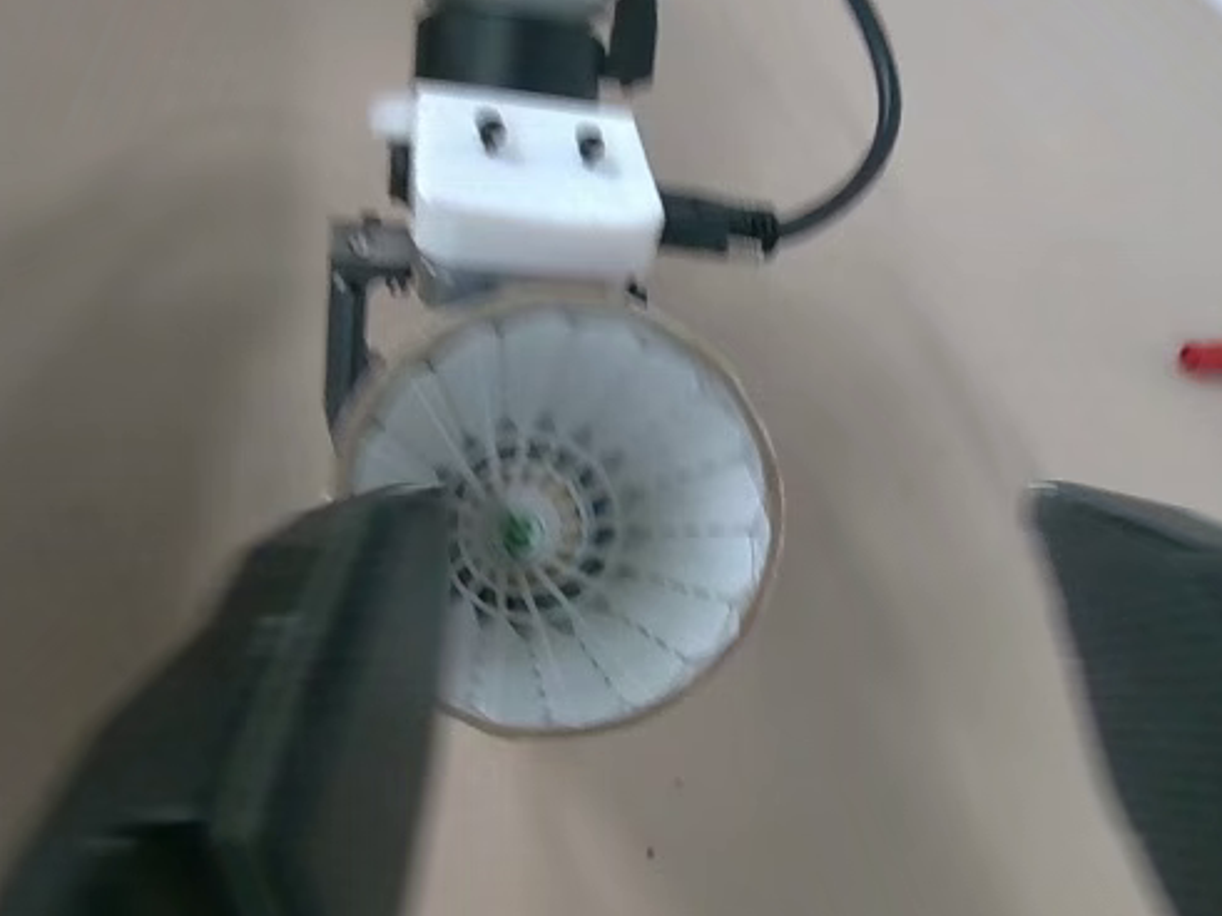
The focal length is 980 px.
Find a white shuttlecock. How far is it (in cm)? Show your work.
Location: (598, 454)
Opposite edges: (486, 314), (664, 700)
Apparent size = √((664 - 486)² + (700 - 314)²) = 425 px
True size ≈ 6.6 cm
Distance from the camera = focal length · true size / apparent size = 980 · 6.6 / 425 = 15.2 cm
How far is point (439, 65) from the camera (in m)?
0.229
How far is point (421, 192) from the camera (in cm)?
17.1
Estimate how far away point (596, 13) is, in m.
0.231
